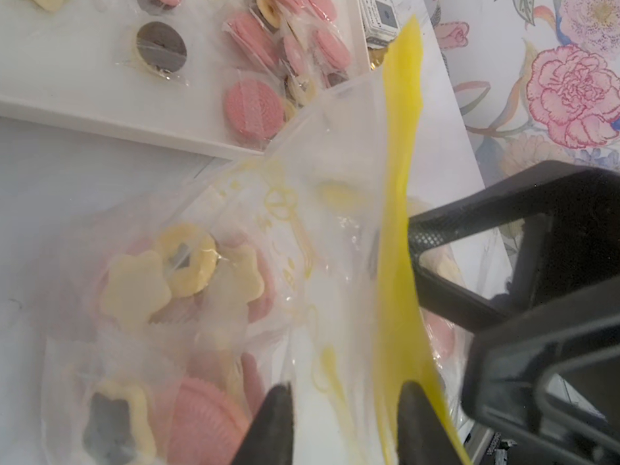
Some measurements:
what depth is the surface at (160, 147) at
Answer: Around 0.267 metres.
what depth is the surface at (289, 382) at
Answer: Around 0.178 metres.
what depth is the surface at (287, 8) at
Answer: Around 0.353 metres.
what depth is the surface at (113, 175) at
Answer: Around 0.245 metres.
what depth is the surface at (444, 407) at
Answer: Around 0.110 metres.
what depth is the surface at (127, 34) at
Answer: Around 0.258 metres.
